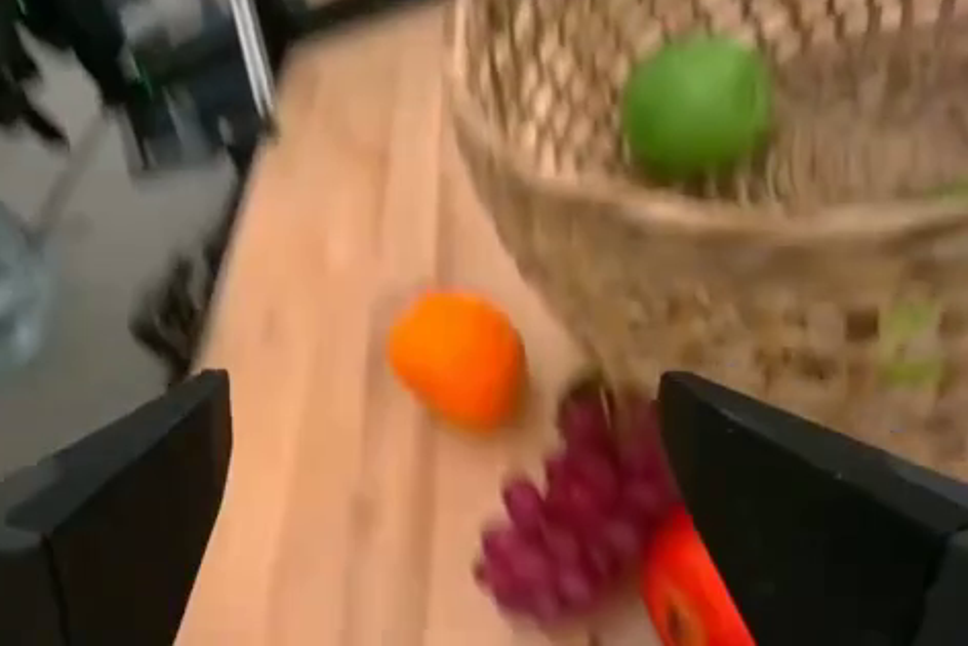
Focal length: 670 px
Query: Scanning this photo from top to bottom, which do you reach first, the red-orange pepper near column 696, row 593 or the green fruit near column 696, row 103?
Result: The green fruit
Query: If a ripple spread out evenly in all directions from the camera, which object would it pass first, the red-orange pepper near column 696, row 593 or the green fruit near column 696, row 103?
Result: The red-orange pepper
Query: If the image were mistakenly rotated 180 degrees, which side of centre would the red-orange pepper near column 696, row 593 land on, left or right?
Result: Left
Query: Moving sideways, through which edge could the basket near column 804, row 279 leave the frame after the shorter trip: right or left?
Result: Right
